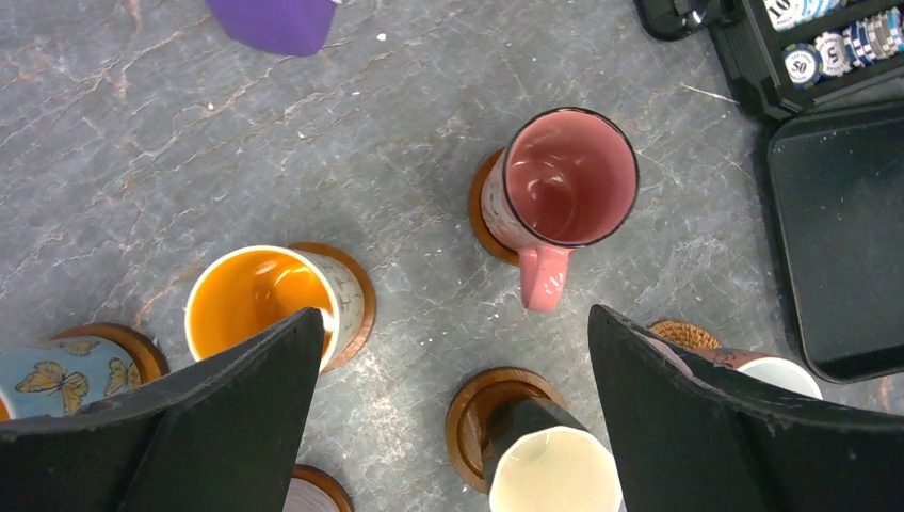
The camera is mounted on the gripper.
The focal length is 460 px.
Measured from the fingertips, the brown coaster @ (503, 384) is 262 mm away.
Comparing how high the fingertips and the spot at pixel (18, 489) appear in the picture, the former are higher.
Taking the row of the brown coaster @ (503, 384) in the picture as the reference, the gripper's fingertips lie above it.
